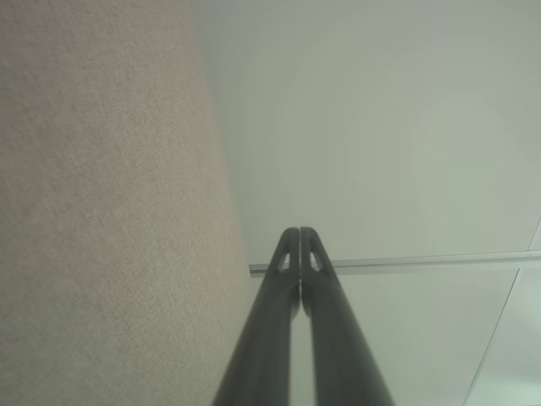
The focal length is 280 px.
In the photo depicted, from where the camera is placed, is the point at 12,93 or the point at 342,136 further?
the point at 342,136

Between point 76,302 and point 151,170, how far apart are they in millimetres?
112

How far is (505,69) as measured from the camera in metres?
0.484

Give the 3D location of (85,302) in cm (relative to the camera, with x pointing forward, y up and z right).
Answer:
(18.1, -6.1, -11.3)

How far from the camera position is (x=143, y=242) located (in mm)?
232

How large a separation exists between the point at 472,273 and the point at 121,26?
2.956 feet

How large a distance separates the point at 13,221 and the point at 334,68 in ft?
1.796

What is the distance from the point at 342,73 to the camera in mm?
542

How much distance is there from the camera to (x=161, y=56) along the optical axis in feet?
0.866

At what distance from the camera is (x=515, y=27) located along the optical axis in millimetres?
449

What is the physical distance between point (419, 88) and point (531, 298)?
2.297 ft

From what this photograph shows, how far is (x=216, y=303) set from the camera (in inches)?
14.34

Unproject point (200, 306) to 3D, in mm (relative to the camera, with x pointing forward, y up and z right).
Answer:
(319, -114, -77)

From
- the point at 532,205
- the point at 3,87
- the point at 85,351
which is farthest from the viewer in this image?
the point at 532,205

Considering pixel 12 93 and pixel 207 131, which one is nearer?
pixel 12 93

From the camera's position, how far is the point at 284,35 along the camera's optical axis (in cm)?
52.9

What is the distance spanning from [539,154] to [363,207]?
0.410 m

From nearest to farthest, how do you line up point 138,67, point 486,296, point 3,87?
point 3,87 < point 138,67 < point 486,296

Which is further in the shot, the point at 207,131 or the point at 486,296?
the point at 486,296

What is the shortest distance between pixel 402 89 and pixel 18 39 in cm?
57.3

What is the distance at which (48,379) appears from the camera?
159mm

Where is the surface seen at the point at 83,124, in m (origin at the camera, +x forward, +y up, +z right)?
(0.179, 0.048, -0.114)

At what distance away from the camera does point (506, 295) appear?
0.729 meters
